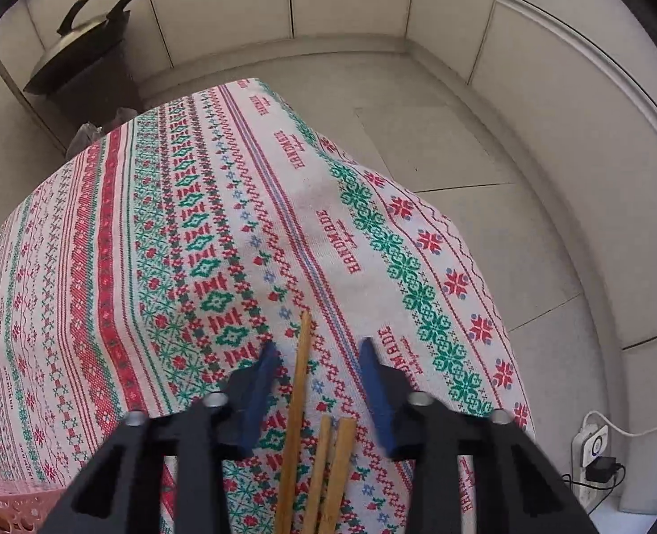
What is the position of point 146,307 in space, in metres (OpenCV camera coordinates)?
(-0.095, 0.020, 0.120)

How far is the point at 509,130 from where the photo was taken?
0.518m

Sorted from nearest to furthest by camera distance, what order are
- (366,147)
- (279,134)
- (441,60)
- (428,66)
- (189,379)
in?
(189,379) < (279,134) < (366,147) < (441,60) < (428,66)

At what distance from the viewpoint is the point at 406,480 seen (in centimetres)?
9.6

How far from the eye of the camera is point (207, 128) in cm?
18.4

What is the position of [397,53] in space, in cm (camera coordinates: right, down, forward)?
(27.5, -83.3, 80.9)

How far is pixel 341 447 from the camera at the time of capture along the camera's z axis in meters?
0.102

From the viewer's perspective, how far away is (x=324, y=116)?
59.9 centimetres

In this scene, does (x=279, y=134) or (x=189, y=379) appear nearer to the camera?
(x=189, y=379)

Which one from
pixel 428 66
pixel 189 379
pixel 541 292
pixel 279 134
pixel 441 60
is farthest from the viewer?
pixel 428 66

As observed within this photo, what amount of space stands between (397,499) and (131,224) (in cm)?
21.8

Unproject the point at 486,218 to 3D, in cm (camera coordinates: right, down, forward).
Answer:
(31.9, -10.0, 48.4)

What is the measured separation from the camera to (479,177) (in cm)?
53.0

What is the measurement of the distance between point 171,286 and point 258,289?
4.7cm

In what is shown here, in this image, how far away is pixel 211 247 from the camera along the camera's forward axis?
135 mm

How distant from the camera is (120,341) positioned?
11.4cm

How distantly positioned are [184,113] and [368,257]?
0.208 m

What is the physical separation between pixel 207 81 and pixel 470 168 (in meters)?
0.840

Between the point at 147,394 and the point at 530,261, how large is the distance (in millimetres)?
612

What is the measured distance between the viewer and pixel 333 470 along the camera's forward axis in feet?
0.317

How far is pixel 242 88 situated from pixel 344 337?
9.48 inches

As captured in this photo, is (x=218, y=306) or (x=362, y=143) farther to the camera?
(x=362, y=143)
